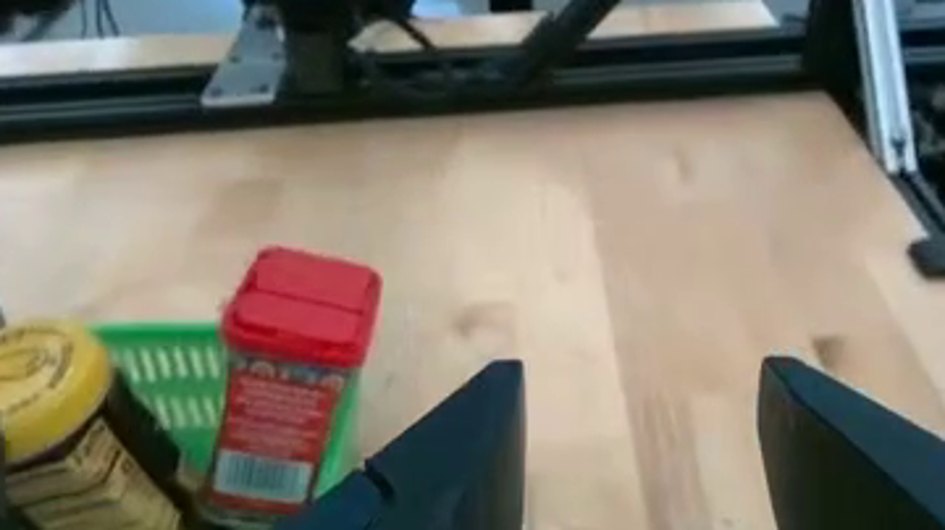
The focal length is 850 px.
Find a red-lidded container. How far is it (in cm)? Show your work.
Location: (297, 326)
Edges: (248, 524), (315, 254)
Size in the image = sqrt((315 - 248)**2 + (524 - 254)**2) = 278 px
Actual size ~ 9.6 cm
Distance from the camera = focal length * actual size / size in the image = 850 * 9.6 / 278 = 29.4 cm
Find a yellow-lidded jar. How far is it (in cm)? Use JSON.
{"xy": [87, 449], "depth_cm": 24.8}
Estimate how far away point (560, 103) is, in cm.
59.6
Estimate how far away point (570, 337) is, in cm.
41.3
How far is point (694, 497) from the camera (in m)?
0.34
